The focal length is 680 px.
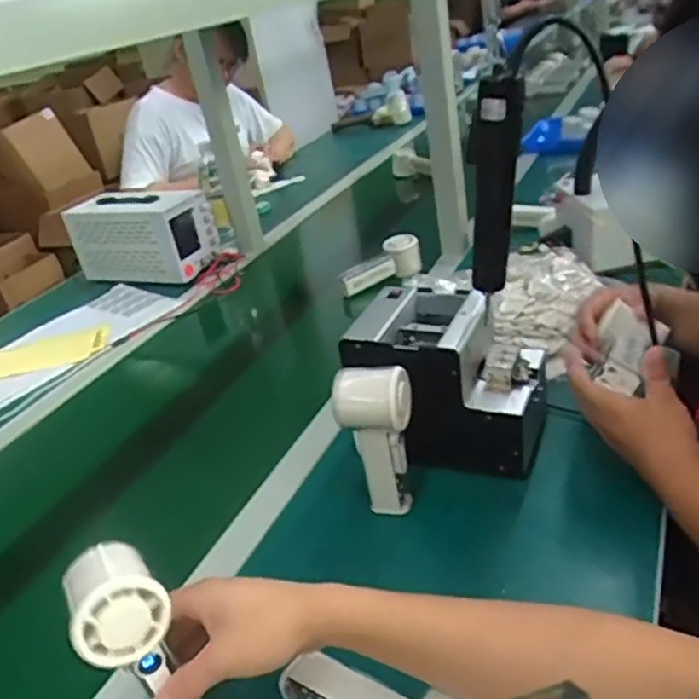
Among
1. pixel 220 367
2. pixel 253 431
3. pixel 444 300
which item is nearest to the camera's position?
pixel 444 300

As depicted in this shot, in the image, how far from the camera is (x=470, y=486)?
66.2cm

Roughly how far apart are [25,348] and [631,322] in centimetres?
93.9

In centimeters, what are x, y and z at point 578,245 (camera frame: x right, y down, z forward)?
(37.8, -17.1, 111.8)

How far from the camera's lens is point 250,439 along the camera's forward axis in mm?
1746

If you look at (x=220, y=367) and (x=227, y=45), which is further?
(x=227, y=45)

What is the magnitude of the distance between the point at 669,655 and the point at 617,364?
297mm

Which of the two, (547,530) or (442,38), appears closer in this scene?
(547,530)

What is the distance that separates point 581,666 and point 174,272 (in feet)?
3.544

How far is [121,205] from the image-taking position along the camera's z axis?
4.291 ft

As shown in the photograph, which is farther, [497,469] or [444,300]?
[444,300]

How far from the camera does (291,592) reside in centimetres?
43.8

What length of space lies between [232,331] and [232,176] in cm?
32.4

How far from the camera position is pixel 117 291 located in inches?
52.26

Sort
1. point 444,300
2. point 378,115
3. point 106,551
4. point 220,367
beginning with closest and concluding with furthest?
point 106,551 → point 444,300 → point 220,367 → point 378,115

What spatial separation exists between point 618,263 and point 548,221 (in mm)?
167

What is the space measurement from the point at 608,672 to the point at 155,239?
110.5cm

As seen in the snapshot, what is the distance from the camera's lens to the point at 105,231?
1.320m

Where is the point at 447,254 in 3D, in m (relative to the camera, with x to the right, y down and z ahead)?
(0.168, -0.164, 1.166)

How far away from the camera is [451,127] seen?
1.079 meters

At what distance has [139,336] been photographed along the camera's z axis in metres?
1.126

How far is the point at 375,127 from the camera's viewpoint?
2.331 metres

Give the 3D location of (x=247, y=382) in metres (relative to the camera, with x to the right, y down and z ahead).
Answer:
(-0.247, 0.080, 1.645)
